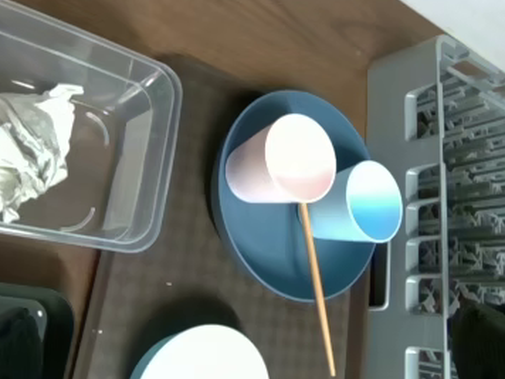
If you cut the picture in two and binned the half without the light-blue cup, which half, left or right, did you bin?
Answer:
left
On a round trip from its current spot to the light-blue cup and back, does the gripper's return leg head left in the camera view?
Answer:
yes
